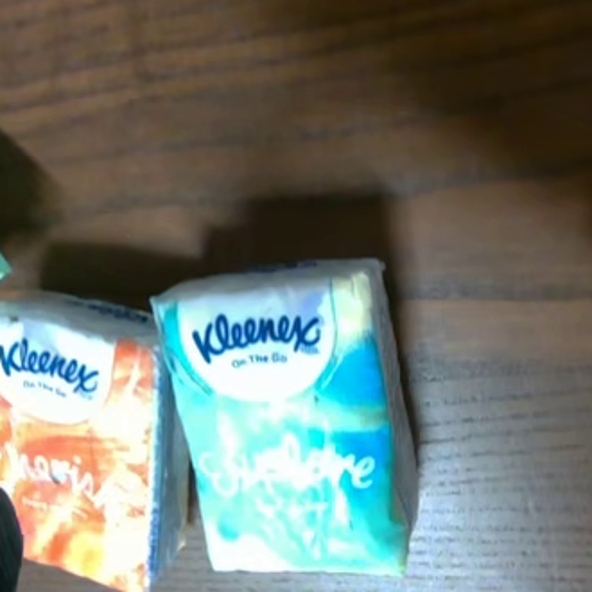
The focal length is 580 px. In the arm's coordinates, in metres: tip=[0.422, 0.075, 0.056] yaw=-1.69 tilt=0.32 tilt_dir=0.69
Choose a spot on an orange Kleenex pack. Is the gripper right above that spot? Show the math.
Orange Kleenex pack: pixel (70, 436)
Spot straight below the gripper: (333, 437)
Error right in the image ≈ -0.067 m
Error up in the image ≈ -0.008 m
Image right, in the arm's axes = (cos(yaw), sin(yaw)) = (cos(-1.69), sin(-1.69)) = (-0.119, -0.993)
Image up, in the arm's axes = (-sin(yaw), cos(yaw)) = (0.993, -0.119)
Move = error right × image right + error up × image up = -0.067 × (-0.119, -0.993) + (-0.008) × (0.993, -0.119) = (0.000, 0.067) m
Target = tip + move = (0.422, 0.075) + (0.000, 0.067) = (0.422, 0.142) m
Distance to move = √(0.000² + 0.067²) = 0.067 m
Lined up (within 0.02 m)? 0.067 ≥ 0.02, so no
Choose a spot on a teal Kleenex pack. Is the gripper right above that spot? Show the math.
Teal Kleenex pack: pixel (295, 420)
Spot straight below the gripper: (333, 437)
Error right in the image ≈ -0.008 m
Error up in the image ≈ 0.003 m
Image right, in the arm's axes = (cos(yaw), sin(yaw)) = (cos(-1.69), sin(-1.69)) = (-0.119, -0.993)
Image up, in the arm's axes = (-sin(yaw), cos(yaw)) = (0.993, -0.119)
Move = error right × image right + error up × image up = -0.008 × (-0.119, -0.993) + 0.003 × (0.993, -0.119) = (0.004, 0.008) m
Target = tip + move = (0.422, 0.075) + (0.004, 0.008) = (0.426, 0.083) m
Distance to move = √(0.004² + 0.008²) = 0.009 m
Lined up (within 0.02 m)? 0.009 < 0.02, so yes
